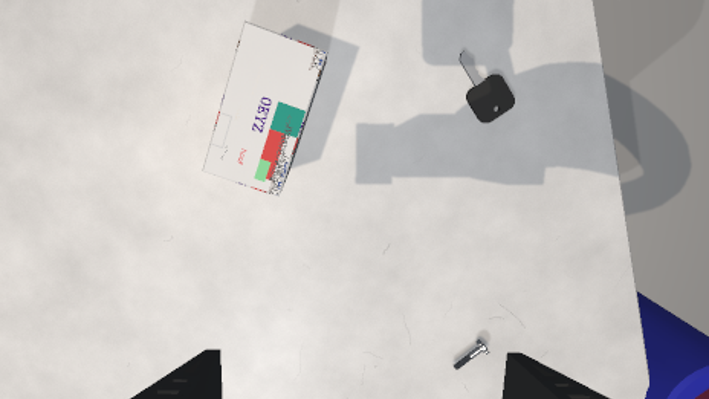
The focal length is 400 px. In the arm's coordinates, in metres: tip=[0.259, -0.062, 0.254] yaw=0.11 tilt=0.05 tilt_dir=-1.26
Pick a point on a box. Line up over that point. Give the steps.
Box: pixel (265, 109)
Where the gripper would land: (336, 191)
Offset right in the picture ≈ -0.039 m
Offset up in the picture ≈ 0.062 m
Picture right, in the arm's axes = (cos(yaw), sin(yaw)) = (cos(0.11), sin(0.11)) = (0.994, 0.110)
Picture up, in the arm's axes = (-sin(yaw), cos(yaw)) = (-0.110, 0.994)
Move = offset right · picture right + offset up · picture up = -0.039 · (0.994, 0.110) + 0.062 · (-0.110, 0.994) = (-0.046, 0.057) m
New position = tip + move = (0.259, -0.062) + (-0.046, 0.057) = (0.213, -0.005) m
Length of the move = √((-0.046)² + 0.057²) = 0.073 m
Lined up to begin with (within 0.02 m)? 0.073 ≥ 0.02, so no
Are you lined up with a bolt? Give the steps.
Bolt: pixel (471, 355)
Where the gripper would land: (336, 191)
Offset right in the picture ≈ 0.108 m
Offset up in the picture ≈ -0.131 m
Picture right, in the arm's axes = (cos(yaw), sin(yaw)) = (cos(0.11), sin(0.11)) = (0.994, 0.110)
Picture up, in the arm's axes = (-sin(yaw), cos(yaw)) = (-0.110, 0.994)
Move = offset right · picture right + offset up · picture up = 0.108 · (0.994, 0.110) + (-0.131) · (-0.110, 0.994) = (0.122, -0.118) m
New position = tip + move = (0.259, -0.062) + (0.122, -0.118) = (0.381, -0.180) m
Length of the move = √(0.122² + (-0.118)²) = 0.170 m
Lined up (within 0.02 m)? 0.170 ≥ 0.02, so no
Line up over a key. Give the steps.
Key: pixel (486, 92)
Where the gripper would land: (336, 191)
Offset right in the picture ≈ 0.100 m
Offset up in the picture ≈ 0.071 m
Picture right, in the arm's axes = (cos(yaw), sin(yaw)) = (cos(0.11), sin(0.11)) = (0.994, 0.110)
Picture up, in the arm's axes = (-sin(yaw), cos(yaw)) = (-0.110, 0.994)
Move = offset right · picture right + offset up · picture up = 0.100 · (0.994, 0.110) + 0.071 · (-0.110, 0.994) = (0.092, 0.082) m
New position = tip + move = (0.259, -0.062) + (0.092, 0.082) = (0.351, 0.020) m
Length of the move = √(0.092² + 0.082²) = 0.123 m
Lined up to begin with (within 0.02 m)? 0.123 ≥ 0.02, so no
